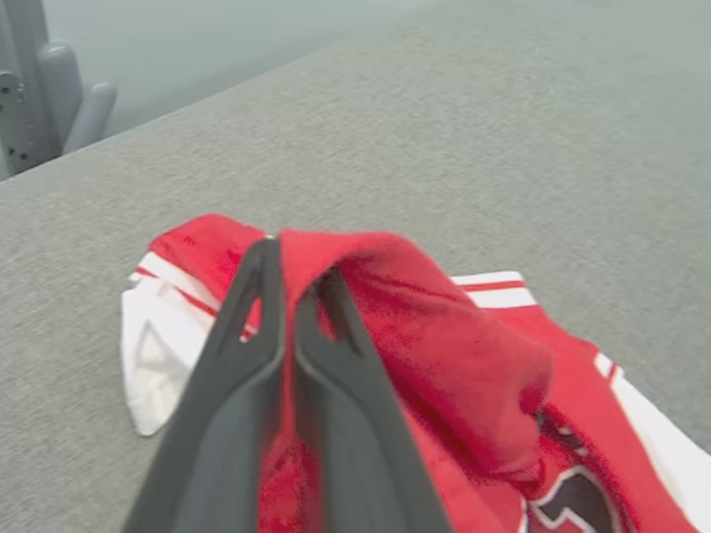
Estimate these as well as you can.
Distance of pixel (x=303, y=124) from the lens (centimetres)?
approximately 42.7 centimetres
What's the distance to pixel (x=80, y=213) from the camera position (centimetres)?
approximately 34.2 centimetres
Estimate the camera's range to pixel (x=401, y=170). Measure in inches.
approximately 16.1 inches
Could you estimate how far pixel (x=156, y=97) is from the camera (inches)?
approximately 29.9 inches
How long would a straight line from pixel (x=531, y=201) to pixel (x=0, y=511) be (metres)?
approximately 0.335 metres
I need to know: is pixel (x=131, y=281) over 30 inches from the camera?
no
